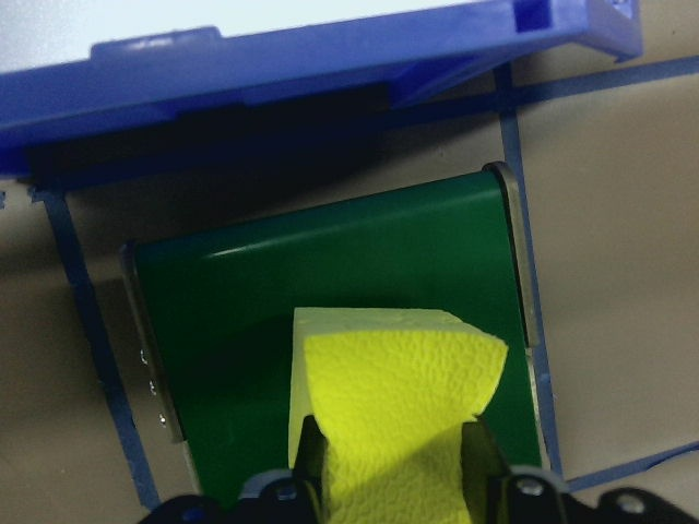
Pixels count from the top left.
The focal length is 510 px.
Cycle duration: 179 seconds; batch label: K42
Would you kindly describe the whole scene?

A gripper is holding a bright yellow, textured block over what looks like a small green conveyor belt with metal sides. Part of a blue plastic container with a pale interior is at the top. The brownish surface underneath is marked with lines of blue tape.

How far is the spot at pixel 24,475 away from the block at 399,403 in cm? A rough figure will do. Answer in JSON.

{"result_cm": 24}

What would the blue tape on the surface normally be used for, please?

It is normally used for masking or marking out areas on a surface.

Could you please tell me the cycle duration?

179 seconds

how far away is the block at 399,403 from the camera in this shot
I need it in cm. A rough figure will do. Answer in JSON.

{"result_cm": 14}

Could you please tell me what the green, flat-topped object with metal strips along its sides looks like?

A small conveyor belt

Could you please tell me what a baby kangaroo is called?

A joey

